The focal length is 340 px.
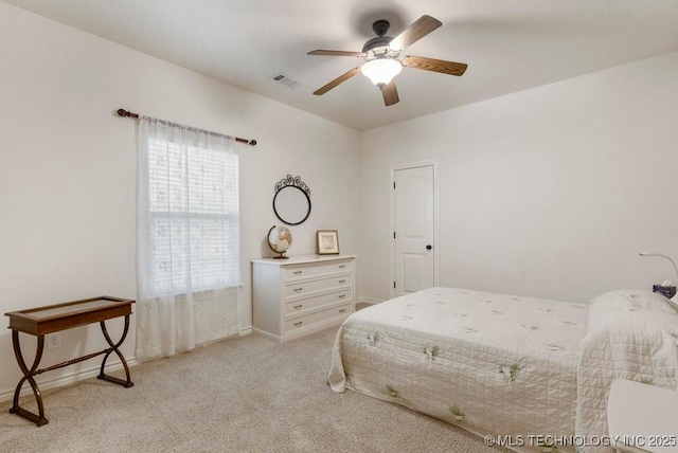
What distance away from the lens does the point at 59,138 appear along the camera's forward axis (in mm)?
2480

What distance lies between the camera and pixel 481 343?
1.85m

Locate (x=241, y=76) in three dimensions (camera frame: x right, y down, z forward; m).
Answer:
(-0.96, -1.48, 3.37)

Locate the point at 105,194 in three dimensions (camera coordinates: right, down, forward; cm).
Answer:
(-184, -26, 270)

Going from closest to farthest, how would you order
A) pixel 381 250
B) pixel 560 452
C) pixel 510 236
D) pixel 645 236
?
pixel 560 452
pixel 645 236
pixel 510 236
pixel 381 250

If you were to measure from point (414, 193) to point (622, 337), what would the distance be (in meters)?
3.24

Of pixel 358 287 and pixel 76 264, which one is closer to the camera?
pixel 76 264

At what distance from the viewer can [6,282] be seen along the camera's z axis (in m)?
2.26

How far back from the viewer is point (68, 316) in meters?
2.11

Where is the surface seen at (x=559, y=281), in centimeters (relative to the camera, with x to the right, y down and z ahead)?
(227, 56, 352)

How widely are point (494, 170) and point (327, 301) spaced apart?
8.00 feet

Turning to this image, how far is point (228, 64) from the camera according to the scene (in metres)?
3.10

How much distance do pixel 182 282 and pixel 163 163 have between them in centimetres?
107

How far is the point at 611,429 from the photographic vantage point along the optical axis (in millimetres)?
891

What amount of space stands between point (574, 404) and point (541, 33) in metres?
2.56

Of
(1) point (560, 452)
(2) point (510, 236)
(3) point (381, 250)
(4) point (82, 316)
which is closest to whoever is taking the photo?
(1) point (560, 452)

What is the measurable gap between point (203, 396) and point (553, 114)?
13.4 ft

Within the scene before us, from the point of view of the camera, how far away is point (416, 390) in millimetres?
2031

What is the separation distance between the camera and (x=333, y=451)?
1.74 meters

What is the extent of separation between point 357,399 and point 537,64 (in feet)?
10.6

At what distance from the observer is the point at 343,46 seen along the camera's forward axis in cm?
277

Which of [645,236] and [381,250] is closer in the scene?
[645,236]

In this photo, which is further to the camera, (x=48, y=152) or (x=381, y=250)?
(x=381, y=250)
